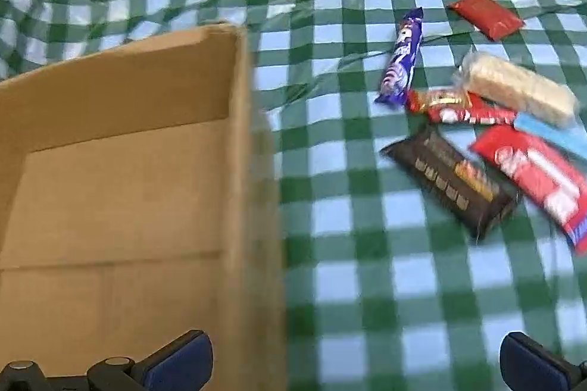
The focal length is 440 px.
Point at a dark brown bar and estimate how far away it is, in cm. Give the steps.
Position in the image: (452, 182)
Opposite edges: (408, 136), (500, 221)
Apparent span = sqrt((500 - 408)**2 + (221 - 136)**2) = 125 px
Actual span ~ 10.5 cm
Distance from the camera = focal length * actual span / apparent span = 440 * 10.5 / 125 = 37.0 cm
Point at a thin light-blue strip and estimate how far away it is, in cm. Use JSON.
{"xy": [568, 143], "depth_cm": 37.1}
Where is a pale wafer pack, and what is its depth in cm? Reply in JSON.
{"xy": [521, 90], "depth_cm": 37.3}
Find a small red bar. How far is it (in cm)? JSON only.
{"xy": [461, 110], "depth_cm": 38.3}
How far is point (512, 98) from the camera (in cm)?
38.2
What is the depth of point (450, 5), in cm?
45.0
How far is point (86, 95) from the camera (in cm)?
31.3
